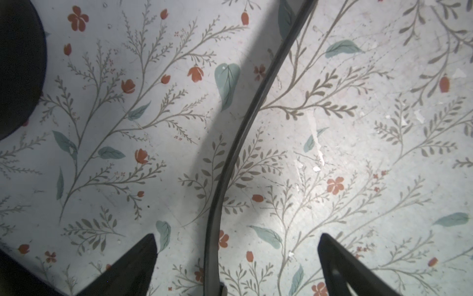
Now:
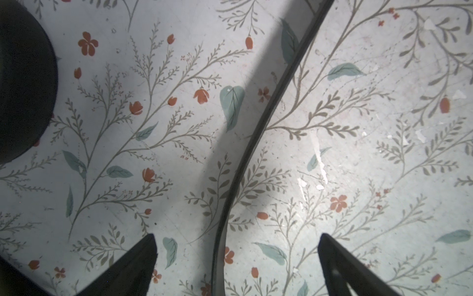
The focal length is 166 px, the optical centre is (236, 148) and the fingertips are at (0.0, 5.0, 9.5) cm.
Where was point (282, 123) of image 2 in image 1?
[279, 103]
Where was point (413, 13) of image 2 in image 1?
out of view
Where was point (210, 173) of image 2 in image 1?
[205, 154]
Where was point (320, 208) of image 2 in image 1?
[316, 190]
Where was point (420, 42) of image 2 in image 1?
[420, 18]
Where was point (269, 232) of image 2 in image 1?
[264, 215]
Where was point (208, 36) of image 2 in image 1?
[202, 11]
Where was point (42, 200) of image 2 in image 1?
[31, 182]
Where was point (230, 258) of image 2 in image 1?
[224, 242]
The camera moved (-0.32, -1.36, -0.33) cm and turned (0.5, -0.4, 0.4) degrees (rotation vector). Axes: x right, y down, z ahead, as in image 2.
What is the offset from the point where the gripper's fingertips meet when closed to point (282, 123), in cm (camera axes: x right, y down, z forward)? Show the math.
Match in image 1: (279, 103)
Lens distortion: small
Corrected for the turn = (279, 103) rotated by (-0.5, 0.4, -0.4) degrees = (280, 104)
Shift in y = 104 − 123 = -19 px
Pixels from centre = 104 − 148 = -44 px
Depth = (focal length × move down − pixels from centre × move ahead) / shift = (166 × (-1.36) − (-44) × (-0.33)) / (-19) = (-225.76 − 14.52) / (-19) = -240.28 / (-19) = 12.6 cm
Right of the camera ≈ 3.5 cm
Down from the camera ≈ -1.7 cm
Offset = (right, down, depth) − fingertips = (3.5, -1.7, 12.6) − (0.0, 5.0, 9.5) = (3.5, -6.7, 3.1) cm
Between the fingers? no
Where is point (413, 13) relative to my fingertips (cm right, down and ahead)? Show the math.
Match in image 1: out of view, so can't triangulate
Depth ≈ 11.8 cm
Right of the camera ≈ 12.6 cm
Down from the camera ≈ -9.0 cm
Offset = (right, down, depth) − fingertips = (12.6, -9.0, 11.8) − (0.0, 5.0, 9.5) = (12.6, -14.0, 2.3) cm
Between the fingers? no
